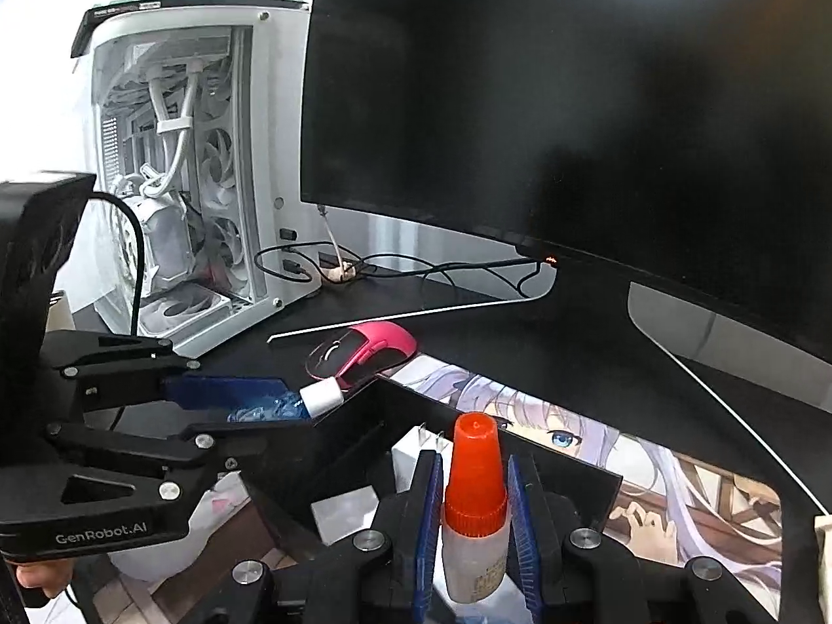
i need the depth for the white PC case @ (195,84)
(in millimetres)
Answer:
262 millimetres
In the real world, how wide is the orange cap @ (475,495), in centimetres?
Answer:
1.5 centimetres
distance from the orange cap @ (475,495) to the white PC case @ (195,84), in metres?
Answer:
0.462 metres
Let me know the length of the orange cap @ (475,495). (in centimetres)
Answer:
3.5 centimetres
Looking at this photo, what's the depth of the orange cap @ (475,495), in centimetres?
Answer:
10.6 centimetres
